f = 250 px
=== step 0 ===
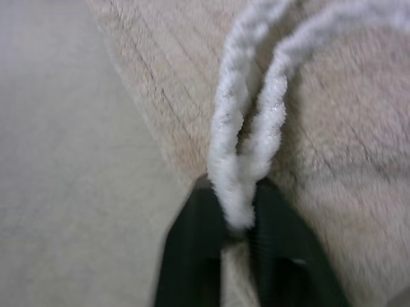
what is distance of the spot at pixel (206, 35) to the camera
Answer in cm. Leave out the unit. 11.6
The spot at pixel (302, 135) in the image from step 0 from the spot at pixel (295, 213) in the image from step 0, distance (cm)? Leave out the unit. 3.1
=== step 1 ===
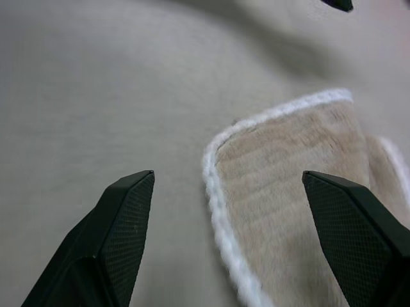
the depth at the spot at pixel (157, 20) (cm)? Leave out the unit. 22.8
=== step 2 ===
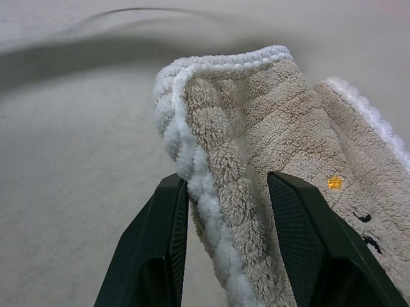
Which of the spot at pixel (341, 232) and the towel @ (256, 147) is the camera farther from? towel @ (256, 147)
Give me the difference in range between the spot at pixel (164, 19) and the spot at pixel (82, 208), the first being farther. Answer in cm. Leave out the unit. 14.9
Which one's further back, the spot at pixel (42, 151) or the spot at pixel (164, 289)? spot at pixel (42, 151)
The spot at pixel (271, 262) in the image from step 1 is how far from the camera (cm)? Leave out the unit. 12.8
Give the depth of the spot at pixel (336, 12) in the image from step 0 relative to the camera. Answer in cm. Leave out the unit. 8.7
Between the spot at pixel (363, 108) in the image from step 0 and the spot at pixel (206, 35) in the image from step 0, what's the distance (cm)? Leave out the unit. 7.3
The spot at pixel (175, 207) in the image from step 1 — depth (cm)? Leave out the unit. 14.0
